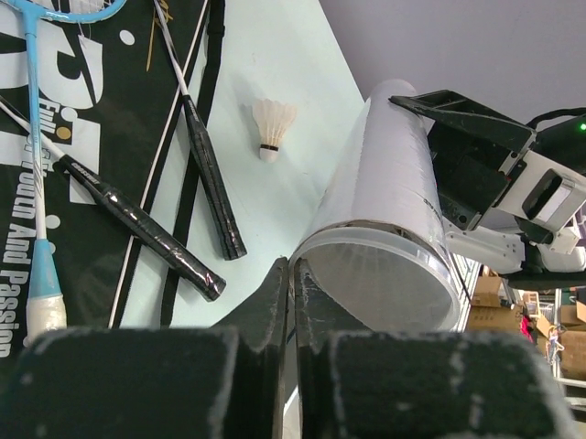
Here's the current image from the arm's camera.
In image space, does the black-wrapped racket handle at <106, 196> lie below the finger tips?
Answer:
No.
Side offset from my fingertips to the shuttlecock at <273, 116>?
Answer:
2.9 cm to the left.
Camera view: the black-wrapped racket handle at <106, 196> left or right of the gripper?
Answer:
Left.
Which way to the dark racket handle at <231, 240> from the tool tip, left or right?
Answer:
Left.
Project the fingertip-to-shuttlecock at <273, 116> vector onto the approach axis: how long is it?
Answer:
About 35.1 cm.
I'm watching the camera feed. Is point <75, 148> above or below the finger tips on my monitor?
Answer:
Above.
